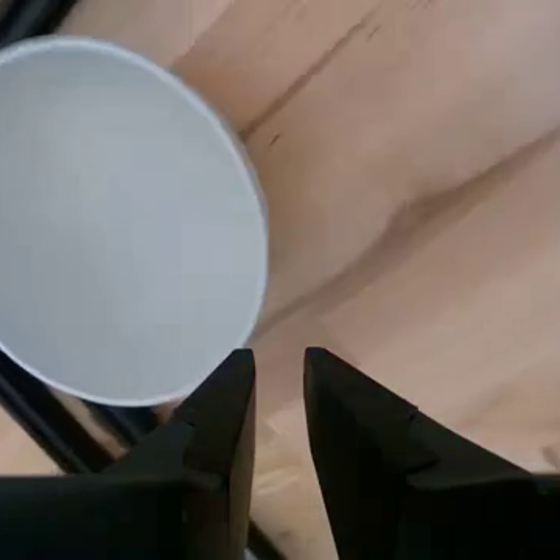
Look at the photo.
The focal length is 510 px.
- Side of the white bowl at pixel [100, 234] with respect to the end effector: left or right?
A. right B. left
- B
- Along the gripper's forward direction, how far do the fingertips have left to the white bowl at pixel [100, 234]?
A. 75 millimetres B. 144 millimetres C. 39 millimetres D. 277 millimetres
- B
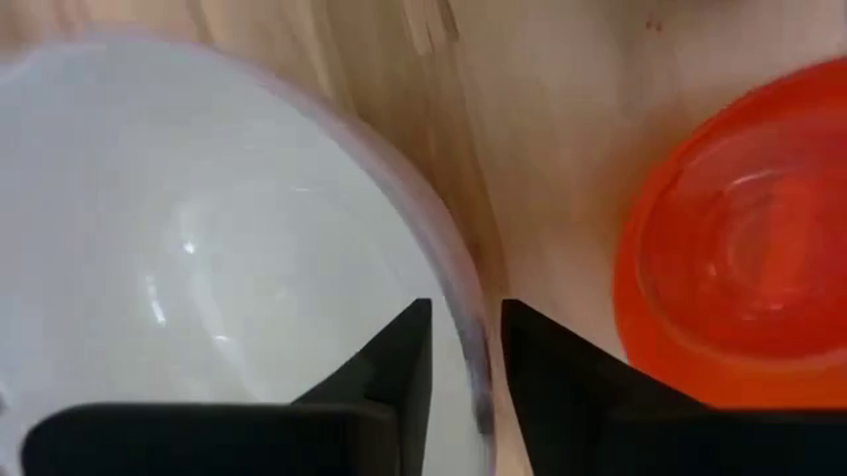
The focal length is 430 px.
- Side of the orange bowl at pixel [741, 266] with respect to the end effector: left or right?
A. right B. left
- A
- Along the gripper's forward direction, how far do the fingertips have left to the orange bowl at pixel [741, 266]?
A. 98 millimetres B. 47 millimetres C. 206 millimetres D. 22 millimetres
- B
